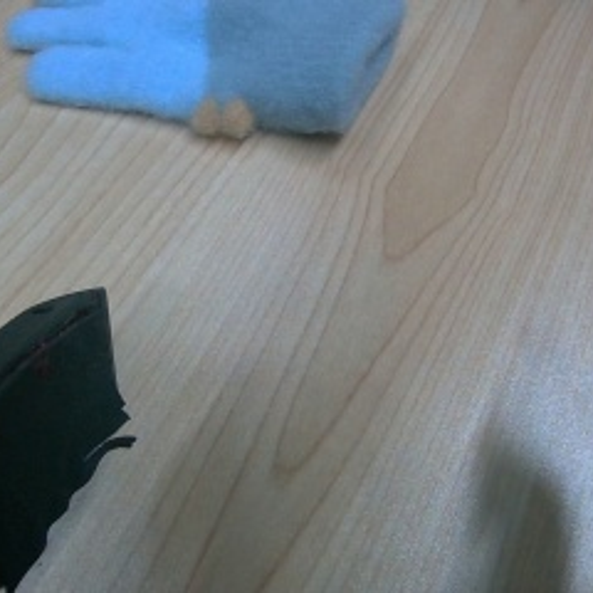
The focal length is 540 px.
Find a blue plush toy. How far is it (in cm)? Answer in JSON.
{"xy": [231, 67], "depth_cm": 15.5}
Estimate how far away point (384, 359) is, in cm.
12.2
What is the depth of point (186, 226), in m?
0.142
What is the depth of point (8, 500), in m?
0.066
